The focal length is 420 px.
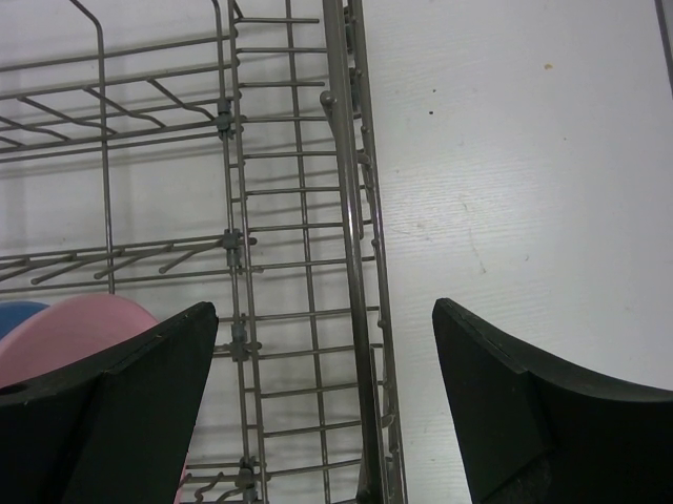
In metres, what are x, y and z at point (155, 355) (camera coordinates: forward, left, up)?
(0.100, 0.044, -0.024)

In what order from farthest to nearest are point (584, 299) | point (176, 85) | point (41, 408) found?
1. point (176, 85)
2. point (584, 299)
3. point (41, 408)

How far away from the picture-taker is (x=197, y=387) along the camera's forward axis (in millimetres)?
128

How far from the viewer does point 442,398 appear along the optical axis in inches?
13.49

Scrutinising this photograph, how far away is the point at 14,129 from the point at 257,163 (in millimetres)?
237

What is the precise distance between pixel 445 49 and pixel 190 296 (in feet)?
1.011

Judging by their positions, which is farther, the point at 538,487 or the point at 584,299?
the point at 584,299

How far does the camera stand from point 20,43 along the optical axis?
38.9 cm

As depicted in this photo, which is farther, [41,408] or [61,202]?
[61,202]

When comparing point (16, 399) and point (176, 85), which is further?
point (176, 85)

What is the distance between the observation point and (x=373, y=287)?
0.349 metres

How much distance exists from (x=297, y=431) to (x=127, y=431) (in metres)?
0.279

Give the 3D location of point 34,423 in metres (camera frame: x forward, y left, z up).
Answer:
(0.062, 0.046, -0.025)

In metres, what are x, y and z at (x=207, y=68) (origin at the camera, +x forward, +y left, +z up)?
(0.369, 0.117, 0.167)

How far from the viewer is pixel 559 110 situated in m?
0.345

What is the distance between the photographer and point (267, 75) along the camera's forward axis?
368 millimetres

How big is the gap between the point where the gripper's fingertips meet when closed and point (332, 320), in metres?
0.206

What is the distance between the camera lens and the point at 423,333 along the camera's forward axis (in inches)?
13.62

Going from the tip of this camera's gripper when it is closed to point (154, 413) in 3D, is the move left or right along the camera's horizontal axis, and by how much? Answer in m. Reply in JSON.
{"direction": "left", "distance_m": 0.039}

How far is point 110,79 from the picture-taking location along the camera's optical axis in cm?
37.9

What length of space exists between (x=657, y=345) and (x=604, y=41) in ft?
0.838

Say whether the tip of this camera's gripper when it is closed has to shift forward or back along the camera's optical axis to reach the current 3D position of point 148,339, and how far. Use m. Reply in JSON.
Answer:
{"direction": "back", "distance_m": 0.044}

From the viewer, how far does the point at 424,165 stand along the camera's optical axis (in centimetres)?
35.2

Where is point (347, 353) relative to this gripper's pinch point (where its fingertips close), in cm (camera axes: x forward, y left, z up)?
(20.0, -1.3, -6.4)

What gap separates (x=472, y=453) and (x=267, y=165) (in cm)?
30.4

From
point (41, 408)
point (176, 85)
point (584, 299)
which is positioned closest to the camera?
point (41, 408)

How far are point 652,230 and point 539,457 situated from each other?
0.349 m
